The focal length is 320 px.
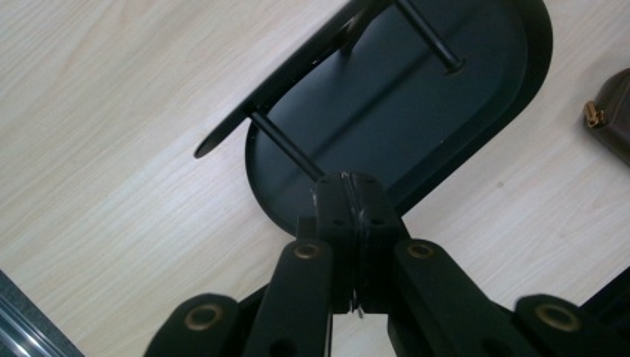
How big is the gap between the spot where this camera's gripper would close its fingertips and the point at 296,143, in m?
0.188

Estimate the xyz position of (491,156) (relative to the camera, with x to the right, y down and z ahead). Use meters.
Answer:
(0.167, -0.021, 0.305)

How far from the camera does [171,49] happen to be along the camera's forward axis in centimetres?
28.6

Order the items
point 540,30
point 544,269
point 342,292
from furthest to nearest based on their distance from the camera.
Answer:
1. point 544,269
2. point 540,30
3. point 342,292

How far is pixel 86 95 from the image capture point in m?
0.285

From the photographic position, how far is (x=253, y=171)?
29.5 centimetres

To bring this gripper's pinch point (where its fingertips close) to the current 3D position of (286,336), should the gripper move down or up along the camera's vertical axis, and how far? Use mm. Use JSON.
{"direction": "down", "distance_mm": 17}

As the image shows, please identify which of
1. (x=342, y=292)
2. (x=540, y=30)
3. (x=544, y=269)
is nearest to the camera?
(x=342, y=292)

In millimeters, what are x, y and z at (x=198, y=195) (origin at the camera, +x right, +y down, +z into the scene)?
(-107, 15, 296)

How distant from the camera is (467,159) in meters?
0.302

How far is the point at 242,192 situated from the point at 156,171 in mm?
80

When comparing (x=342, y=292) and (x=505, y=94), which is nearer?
(x=342, y=292)

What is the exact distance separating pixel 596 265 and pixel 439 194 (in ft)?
0.587

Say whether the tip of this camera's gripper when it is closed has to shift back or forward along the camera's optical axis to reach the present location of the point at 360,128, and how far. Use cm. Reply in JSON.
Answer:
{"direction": "forward", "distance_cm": 18.3}

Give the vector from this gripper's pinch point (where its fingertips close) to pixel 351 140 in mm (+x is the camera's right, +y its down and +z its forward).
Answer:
(24, -43, 184)

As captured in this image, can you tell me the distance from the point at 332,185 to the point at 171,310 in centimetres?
26.9

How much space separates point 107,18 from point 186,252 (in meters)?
0.218

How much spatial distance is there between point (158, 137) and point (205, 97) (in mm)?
56

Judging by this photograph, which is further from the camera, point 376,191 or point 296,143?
point 296,143

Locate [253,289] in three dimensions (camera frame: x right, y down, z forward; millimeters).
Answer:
(-58, 104, 303)

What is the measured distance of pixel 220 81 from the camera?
0.290m

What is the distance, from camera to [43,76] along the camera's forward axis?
28.2 centimetres

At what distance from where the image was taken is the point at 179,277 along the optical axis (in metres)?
0.300

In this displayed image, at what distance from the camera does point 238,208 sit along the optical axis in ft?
0.973

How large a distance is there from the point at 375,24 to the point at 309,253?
27.3 cm

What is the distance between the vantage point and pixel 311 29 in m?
0.291

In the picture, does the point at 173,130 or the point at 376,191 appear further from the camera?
the point at 173,130
